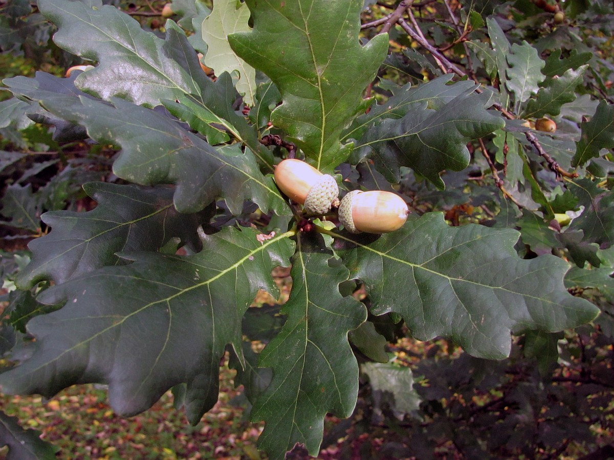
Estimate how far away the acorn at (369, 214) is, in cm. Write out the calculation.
Edges: (338, 210), (409, 212)
Real span ~ 2.7 cm
Span in pixels = sqrt((409 - 338)**2 + (212 - 210)**2) = 71 px
Focal length ~ 620 px
Distance = focal length * real span / span in pixels = 620 * 2.7 / 71 = 23.6 cm
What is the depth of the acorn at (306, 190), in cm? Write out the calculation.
Edges: (281, 161), (336, 206)
Real span ~ 2.8 cm
Span in pixels = sqrt((336 - 281)**2 + (206 - 161)**2) = 71 px
Distance = focal length * real span / span in pixels = 620 * 2.8 / 71 = 24.5 cm
